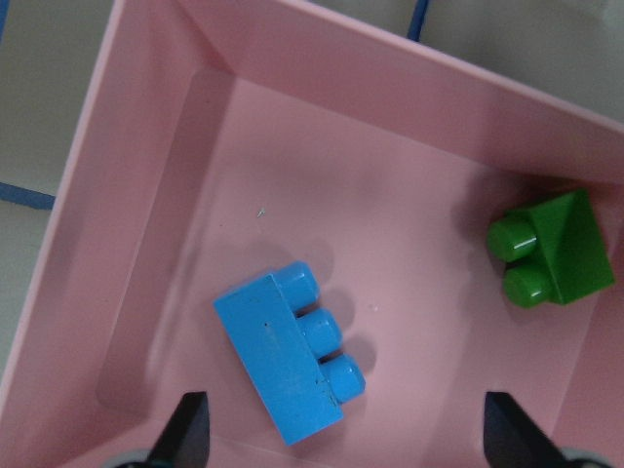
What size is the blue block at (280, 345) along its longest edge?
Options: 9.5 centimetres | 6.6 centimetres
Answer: 9.5 centimetres
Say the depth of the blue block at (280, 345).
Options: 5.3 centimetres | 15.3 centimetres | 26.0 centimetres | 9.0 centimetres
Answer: 26.0 centimetres
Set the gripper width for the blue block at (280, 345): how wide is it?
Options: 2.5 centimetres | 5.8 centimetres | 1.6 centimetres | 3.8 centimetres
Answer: 5.8 centimetres
